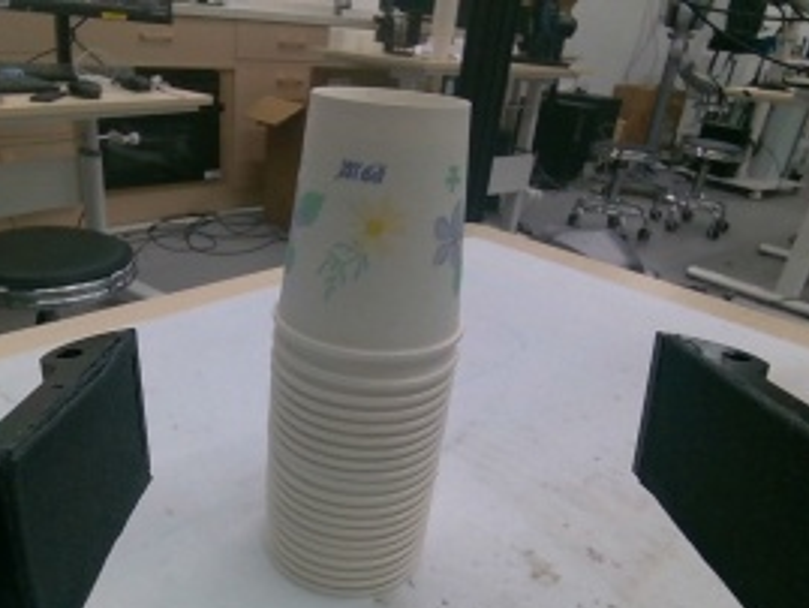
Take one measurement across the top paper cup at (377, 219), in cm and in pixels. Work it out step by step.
Real span ≈ 5.6 cm
Edge pixels: (295, 215), (460, 224)
Span in the image = √((460 - 295)² + (224 - 215)²) = 165 px
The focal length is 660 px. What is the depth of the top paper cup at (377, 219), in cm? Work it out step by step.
Distance from the camera = focal length × real span / span in the image = 660 × 5.6 / 165 = 22.4 cm
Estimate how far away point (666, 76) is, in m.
4.232
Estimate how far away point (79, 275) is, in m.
1.114
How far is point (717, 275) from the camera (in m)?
2.676
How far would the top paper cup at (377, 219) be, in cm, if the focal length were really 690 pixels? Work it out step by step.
Distance from the camera = focal length × real span / span in the image = 690 × 5.6 / 165 = 23.4 cm
